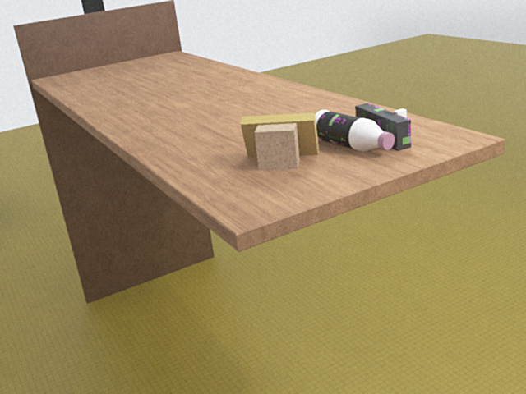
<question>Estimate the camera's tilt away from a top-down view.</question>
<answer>66 deg</answer>
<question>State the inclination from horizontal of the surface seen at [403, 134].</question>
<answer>90 deg</answer>
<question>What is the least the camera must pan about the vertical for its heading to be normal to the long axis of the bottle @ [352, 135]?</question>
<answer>52 deg</answer>
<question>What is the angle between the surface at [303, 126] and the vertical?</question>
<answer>20 deg</answer>
